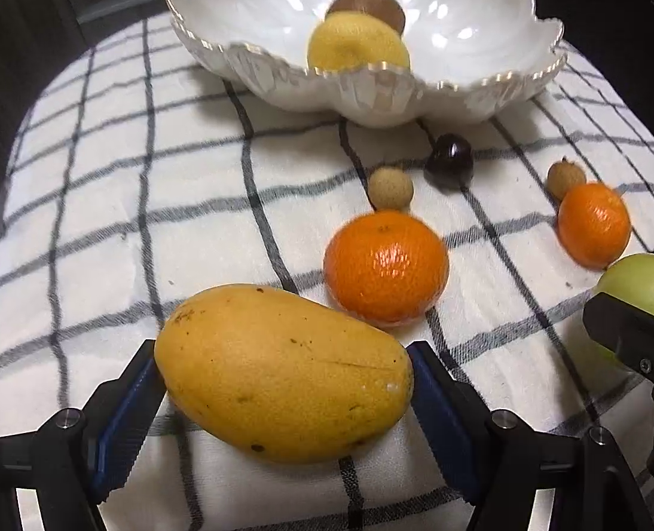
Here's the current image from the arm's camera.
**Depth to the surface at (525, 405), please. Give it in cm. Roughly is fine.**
around 13 cm

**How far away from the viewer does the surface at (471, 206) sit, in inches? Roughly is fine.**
around 7 in

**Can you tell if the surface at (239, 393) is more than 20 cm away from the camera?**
no

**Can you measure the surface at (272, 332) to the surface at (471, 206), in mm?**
around 140 mm

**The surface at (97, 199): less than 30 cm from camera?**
yes

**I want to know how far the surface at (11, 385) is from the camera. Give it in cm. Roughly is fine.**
around 12 cm

